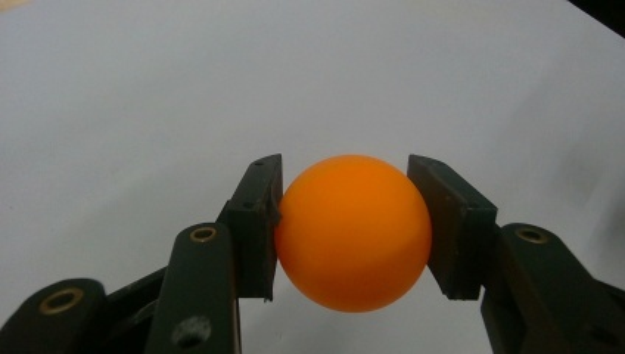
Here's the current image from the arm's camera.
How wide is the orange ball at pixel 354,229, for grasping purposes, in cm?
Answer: 4.0 centimetres.
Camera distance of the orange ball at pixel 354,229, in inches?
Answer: 3.1 inches.
